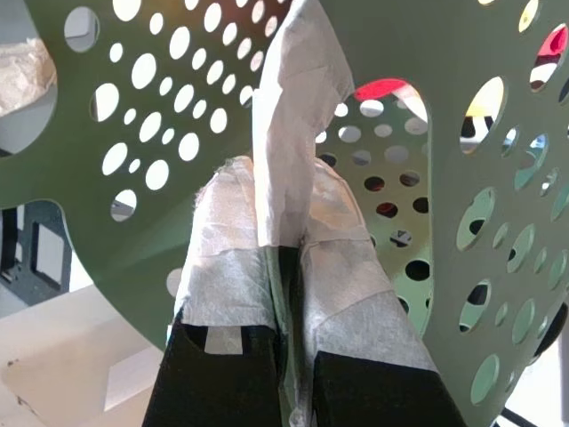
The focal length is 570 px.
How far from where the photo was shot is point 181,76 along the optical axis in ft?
0.877

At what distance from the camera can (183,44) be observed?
10.25 inches

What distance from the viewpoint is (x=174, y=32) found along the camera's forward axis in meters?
0.254

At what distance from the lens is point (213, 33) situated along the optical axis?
275mm
